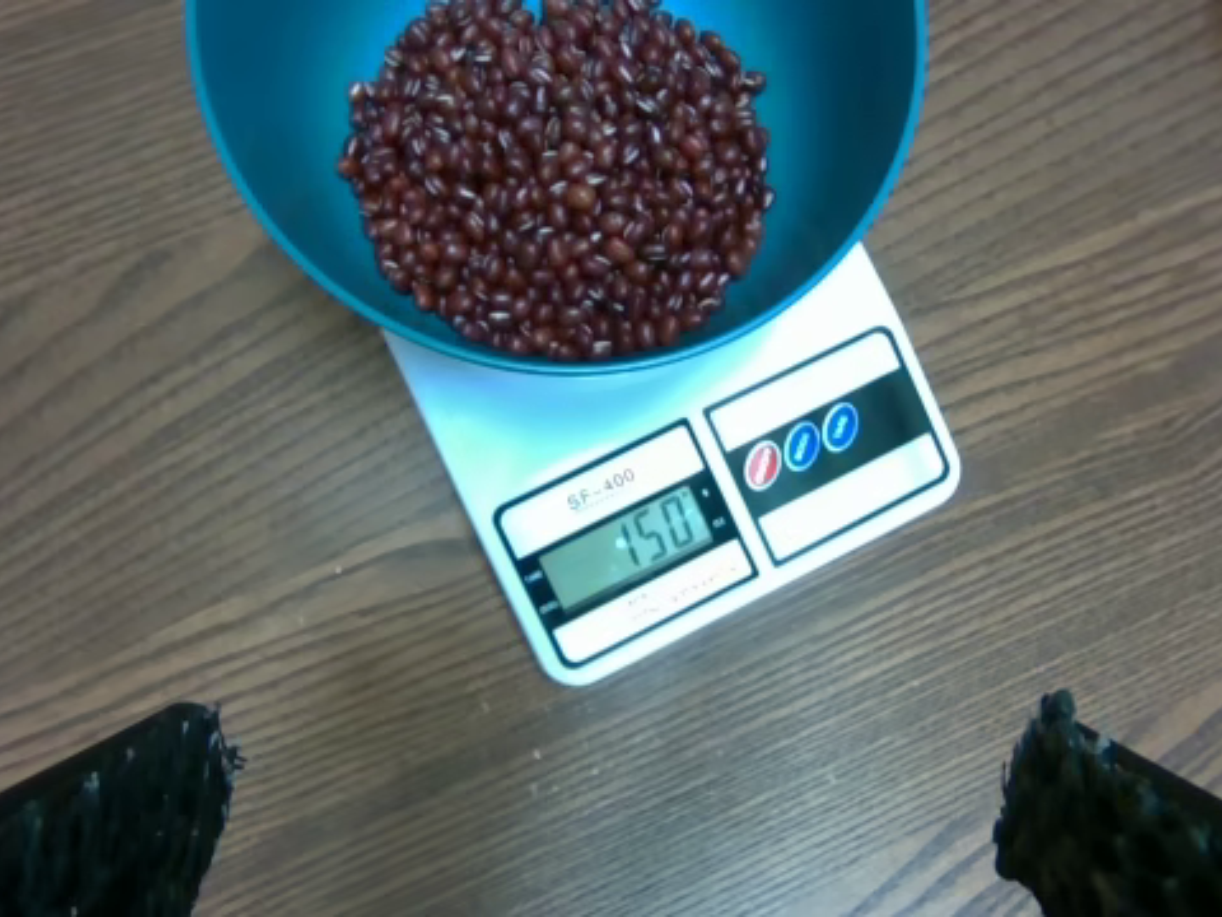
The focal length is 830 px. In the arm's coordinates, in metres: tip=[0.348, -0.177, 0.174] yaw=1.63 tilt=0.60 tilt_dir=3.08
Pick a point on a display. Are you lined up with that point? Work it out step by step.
Display: pixel (642, 538)
Going straight down, the gripper lands at: (581, 641)
Error right in the image ≈ 0.019 m
Error up in the image ≈ 0.032 m
Image right, in the arm's axes = (cos(yaw), sin(yaw)) = (cos(1.63), sin(1.63)) = (-0.059, 0.998)
Image up, in the arm's axes = (-sin(yaw), cos(yaw)) = (-0.998, -0.059)
Move = error right × image right + error up × image up = 0.019 × (-0.059, 0.998) + 0.032 × (-0.998, -0.059) = (-0.033, 0.017) m
Target = tip + move = (0.348, -0.177) + (-0.033, 0.017) = (0.315, -0.160) m
Length of the move = √((-0.033)² + 0.017²) = 0.037 m
Lined up (within 0.02 m)? 0.037 ≥ 0.02, so no
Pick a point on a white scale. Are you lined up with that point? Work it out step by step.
White scale: pixel (675, 482)
Going straight down, the gripper lands at: (581, 641)
Error right in the image ≈ 0.028 m
Error up in the image ≈ 0.049 m
Image right, in the arm's axes = (cos(yaw), sin(yaw)) = (cos(1.63), sin(1.63)) = (-0.059, 0.998)
Image up, in the arm's axes = (-sin(yaw), cos(yaw)) = (-0.998, -0.059)
Move = error right × image right + error up × image up = 0.028 × (-0.059, 0.998) + 0.049 × (-0.998, -0.059) = (-0.051, 0.025) m
Target = tip + move = (0.348, -0.177) + (-0.051, 0.025) = (0.297, -0.152) m
Length of the move = √((-0.051)² + 0.025²) = 0.057 m
Lined up (within 0.02 m)? 0.057 ≥ 0.02, so no
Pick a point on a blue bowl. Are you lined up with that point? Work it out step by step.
Blue bowl: pixel (281, 52)
Going straight down, the gripper lands at: (581, 641)
Error right in the image ≈ -0.082 m
Error up in the image ≈ 0.152 m
Image right, in the arm's axes = (cos(yaw), sin(yaw)) = (cos(1.63), sin(1.63)) = (-0.059, 0.998)
Image up, in the arm's axes = (-sin(yaw), cos(yaw)) = (-0.998, -0.059)
Move = error right × image right + error up × image up = -0.082 × (-0.059, 0.998) + 0.152 × (-0.998, -0.059) = (-0.147, -0.091) m
Target = tip + move = (0.348, -0.177) + (-0.147, -0.091) = (0.201, -0.268) m
Length of the move = √((-0.147)² + (-0.091)²) = 0.173 m
Lined up (within 0.02 m)? 0.173 ≥ 0.02, so no
